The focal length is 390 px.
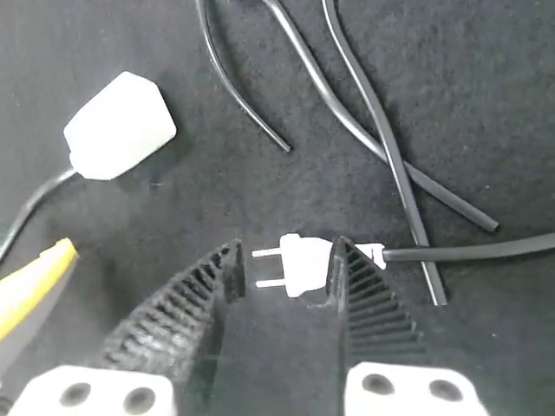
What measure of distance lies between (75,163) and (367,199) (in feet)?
0.450

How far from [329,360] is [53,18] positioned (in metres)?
0.228

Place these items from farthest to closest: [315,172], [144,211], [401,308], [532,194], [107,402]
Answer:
[144,211] → [315,172] → [532,194] → [401,308] → [107,402]

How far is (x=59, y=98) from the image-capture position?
22.0 centimetres

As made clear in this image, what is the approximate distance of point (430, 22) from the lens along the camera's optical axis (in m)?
0.138

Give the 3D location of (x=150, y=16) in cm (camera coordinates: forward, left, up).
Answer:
(18.9, 5.8, 8.8)

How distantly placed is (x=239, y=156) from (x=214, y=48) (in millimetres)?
49

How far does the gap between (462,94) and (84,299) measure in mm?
211

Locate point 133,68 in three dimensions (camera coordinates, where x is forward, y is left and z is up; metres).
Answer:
(0.196, 0.068, 0.066)

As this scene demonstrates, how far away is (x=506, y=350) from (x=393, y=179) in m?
0.069

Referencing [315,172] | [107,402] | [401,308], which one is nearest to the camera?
[107,402]

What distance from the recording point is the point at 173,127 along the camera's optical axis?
0.183 meters

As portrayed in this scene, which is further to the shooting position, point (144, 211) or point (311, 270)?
point (144, 211)

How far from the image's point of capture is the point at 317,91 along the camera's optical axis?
0.156m

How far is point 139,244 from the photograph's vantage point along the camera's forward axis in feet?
0.661

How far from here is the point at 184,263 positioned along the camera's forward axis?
190 millimetres

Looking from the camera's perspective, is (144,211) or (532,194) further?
(144,211)

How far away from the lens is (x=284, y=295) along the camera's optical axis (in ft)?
0.551

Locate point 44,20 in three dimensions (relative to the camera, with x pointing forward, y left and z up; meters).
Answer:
(0.222, 0.128, 0.102)

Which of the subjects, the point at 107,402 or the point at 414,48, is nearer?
the point at 107,402

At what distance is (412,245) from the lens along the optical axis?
0.475ft

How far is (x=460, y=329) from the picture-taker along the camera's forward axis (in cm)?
13.9

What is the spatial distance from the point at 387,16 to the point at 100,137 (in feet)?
0.427
